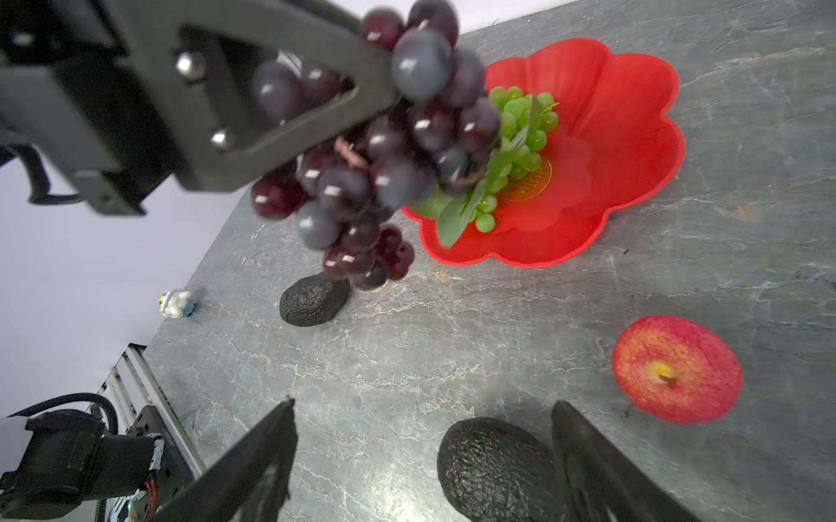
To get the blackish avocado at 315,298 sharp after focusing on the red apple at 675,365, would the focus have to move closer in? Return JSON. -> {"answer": "no"}
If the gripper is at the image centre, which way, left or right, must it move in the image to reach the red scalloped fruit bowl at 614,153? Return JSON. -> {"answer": "right"}
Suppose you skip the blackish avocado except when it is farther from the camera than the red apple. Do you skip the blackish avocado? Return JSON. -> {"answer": "no"}
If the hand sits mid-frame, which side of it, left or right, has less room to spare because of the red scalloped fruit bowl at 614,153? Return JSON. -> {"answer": "right"}
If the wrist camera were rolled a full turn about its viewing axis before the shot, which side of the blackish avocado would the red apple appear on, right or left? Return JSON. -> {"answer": "right"}
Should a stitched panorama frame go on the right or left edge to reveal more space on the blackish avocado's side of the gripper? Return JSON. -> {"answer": "left"}
